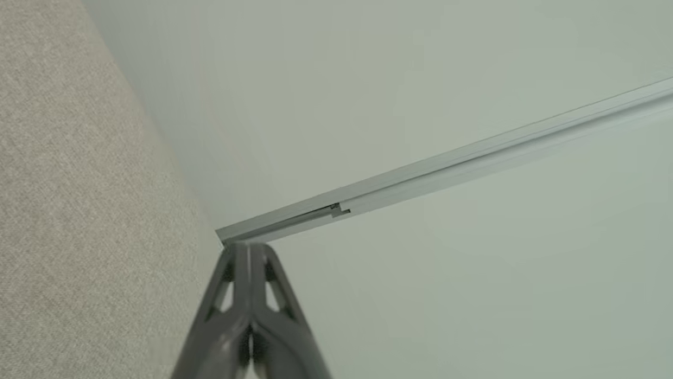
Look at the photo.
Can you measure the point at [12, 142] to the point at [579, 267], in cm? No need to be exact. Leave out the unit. 99
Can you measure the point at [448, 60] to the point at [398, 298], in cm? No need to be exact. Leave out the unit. 48
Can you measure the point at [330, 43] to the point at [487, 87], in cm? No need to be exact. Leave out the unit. 26
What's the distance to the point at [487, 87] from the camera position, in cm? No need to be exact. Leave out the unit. 73
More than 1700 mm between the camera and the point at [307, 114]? nope
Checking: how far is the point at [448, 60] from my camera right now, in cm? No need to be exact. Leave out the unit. 70
